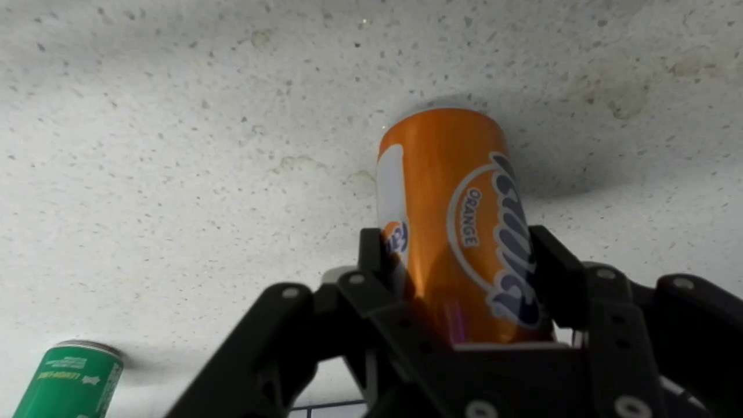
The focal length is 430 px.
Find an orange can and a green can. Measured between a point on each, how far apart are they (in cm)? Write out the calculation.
Orange can: pixel (450, 212), depth ≈ 13.6 cm
Green can: pixel (71, 389), depth ≈ 30.0 cm
Gap in the image plane ≈ 26.9 cm
Depth gap = 30.0 − 13.6 = 16.4 cm
Straight-line distance = √(gap in the image plane² + depth gap²) = √(26.9² + 16.4²) = 31.5 cm
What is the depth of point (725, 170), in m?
0.20
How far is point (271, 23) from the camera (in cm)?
14.7
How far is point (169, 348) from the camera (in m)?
0.33
